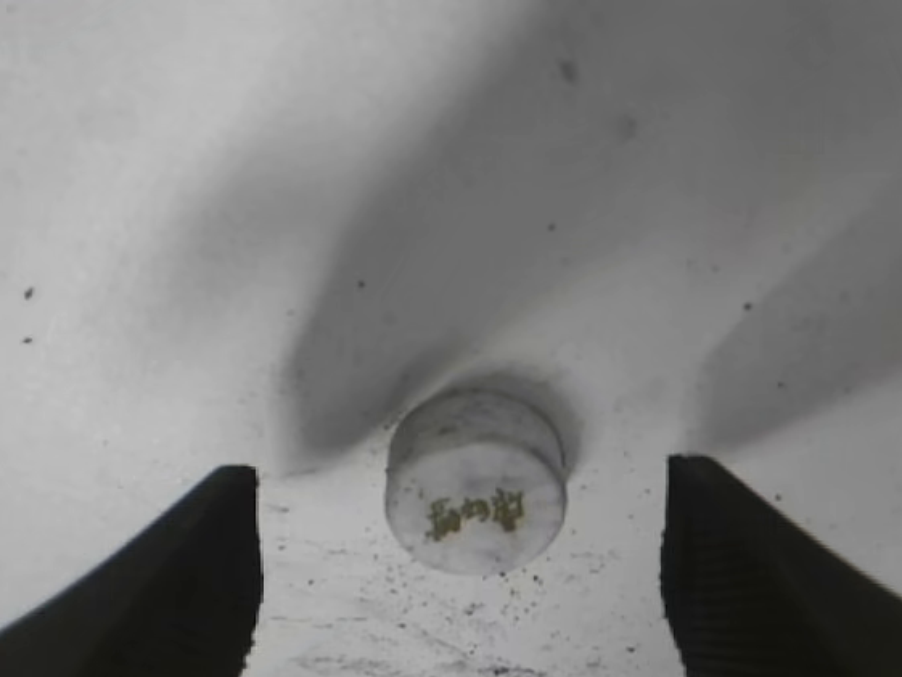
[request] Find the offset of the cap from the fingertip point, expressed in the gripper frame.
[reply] Right 0.1 cm, up 0.7 cm and back 0.0 cm
